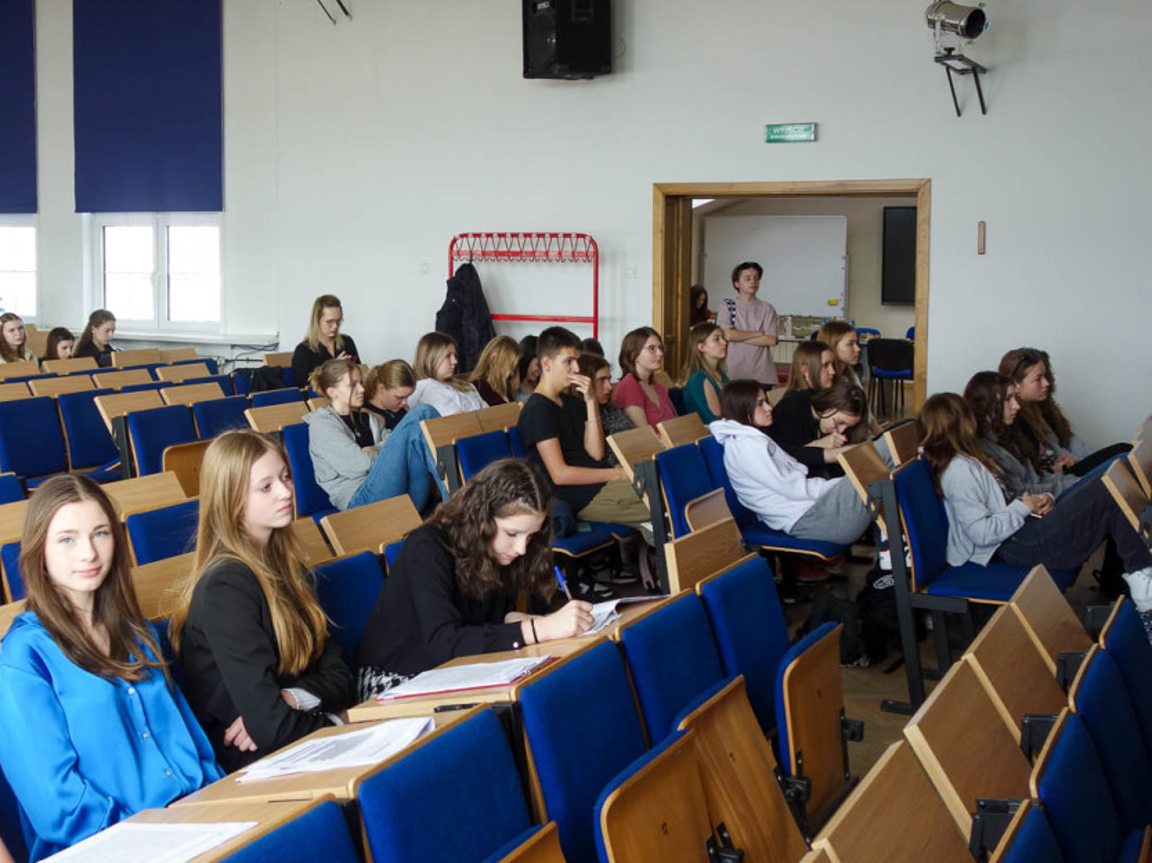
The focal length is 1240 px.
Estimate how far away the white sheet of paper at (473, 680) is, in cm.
253.5
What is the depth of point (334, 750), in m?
2.178
